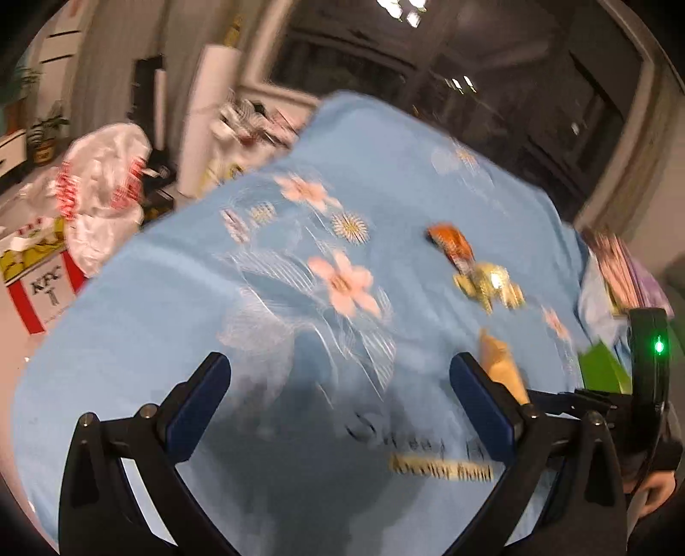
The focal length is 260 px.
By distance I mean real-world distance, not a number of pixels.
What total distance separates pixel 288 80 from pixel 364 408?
4.473 ft

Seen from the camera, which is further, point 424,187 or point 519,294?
point 424,187

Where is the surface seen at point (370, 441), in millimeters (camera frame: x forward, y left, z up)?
(158, -19, -113)

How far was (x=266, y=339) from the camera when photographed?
0.190 meters

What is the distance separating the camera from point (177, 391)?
7.2 cm

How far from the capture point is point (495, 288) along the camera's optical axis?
0.328 meters

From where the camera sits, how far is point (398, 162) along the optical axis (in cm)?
54.9

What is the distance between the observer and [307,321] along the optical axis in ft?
0.719

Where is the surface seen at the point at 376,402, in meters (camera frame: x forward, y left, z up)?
(0.186, -0.026, -0.094)

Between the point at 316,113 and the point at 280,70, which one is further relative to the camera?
the point at 280,70

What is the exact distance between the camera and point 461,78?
0.861 meters

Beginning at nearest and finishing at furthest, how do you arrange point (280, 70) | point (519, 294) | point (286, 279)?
1. point (286, 279)
2. point (519, 294)
3. point (280, 70)

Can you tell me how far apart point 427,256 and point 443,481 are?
33.2 centimetres

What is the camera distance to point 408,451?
160mm

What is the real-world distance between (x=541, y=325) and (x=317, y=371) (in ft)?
1.540

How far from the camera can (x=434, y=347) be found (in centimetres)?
25.8

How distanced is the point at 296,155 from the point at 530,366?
0.592 meters

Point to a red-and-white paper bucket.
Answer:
(41, 274)
